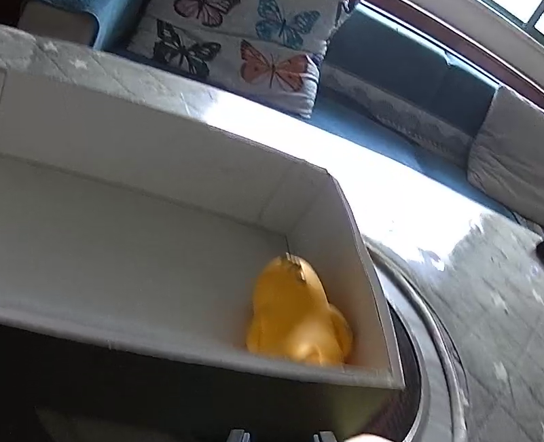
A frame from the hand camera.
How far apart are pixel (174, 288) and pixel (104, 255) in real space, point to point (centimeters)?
4.9

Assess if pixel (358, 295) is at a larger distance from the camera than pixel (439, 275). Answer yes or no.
no

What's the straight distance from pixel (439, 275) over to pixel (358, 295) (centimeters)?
22.0

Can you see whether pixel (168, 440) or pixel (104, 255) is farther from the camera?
pixel (104, 255)

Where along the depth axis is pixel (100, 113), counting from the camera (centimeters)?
32.3

